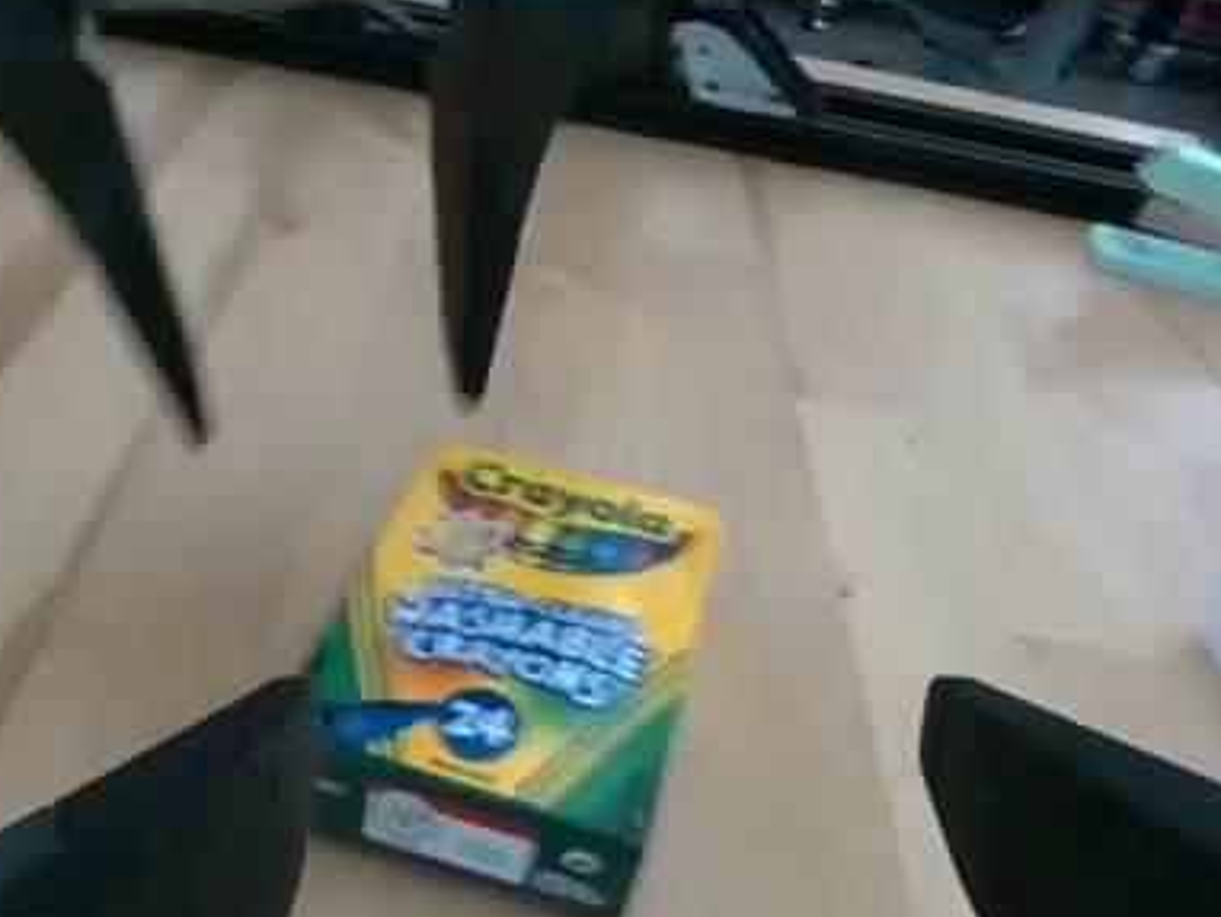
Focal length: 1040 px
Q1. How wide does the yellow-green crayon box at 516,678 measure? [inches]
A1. approximately 2.7 inches

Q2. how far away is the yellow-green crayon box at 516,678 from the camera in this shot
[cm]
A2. approximately 19.6 centimeters

